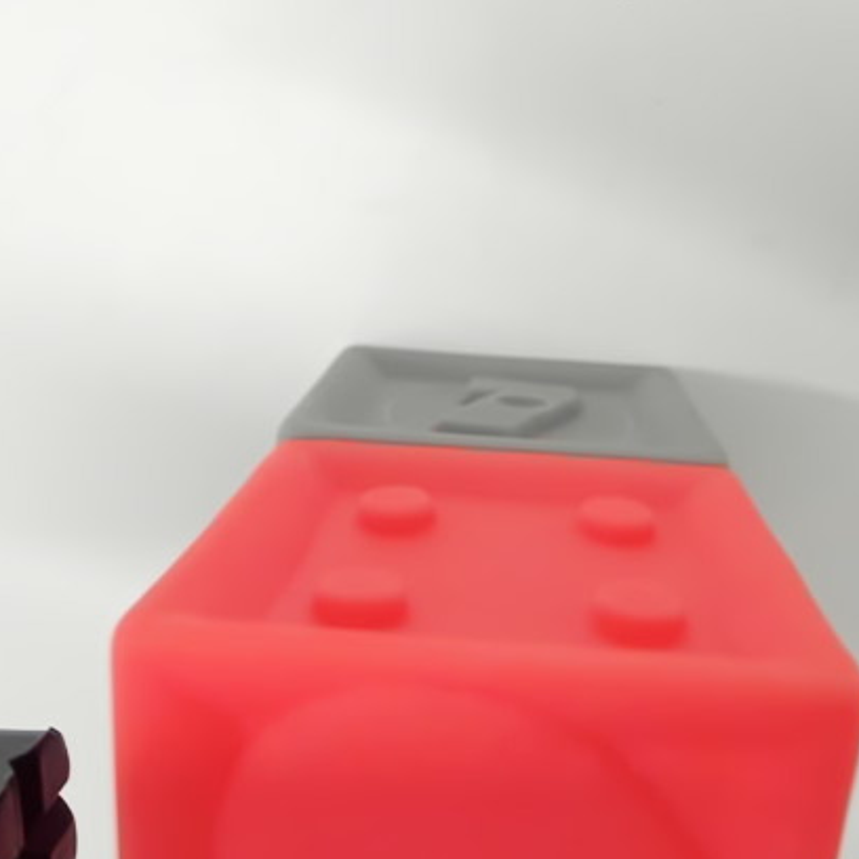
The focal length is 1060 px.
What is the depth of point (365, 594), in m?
0.085
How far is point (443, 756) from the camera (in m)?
0.078
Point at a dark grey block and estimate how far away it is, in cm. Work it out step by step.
Pixel: (407, 396)
Endpoints: (310, 392), (699, 415)
Size in the image = sqrt((699 - 310)^2 + (415 - 392)^2) = 390 px
Actual size: about 6.0 cm
Distance = focal length * actual size / size in the image = 1060 * 6.0 / 390 = 16.3 cm
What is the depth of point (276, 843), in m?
0.080
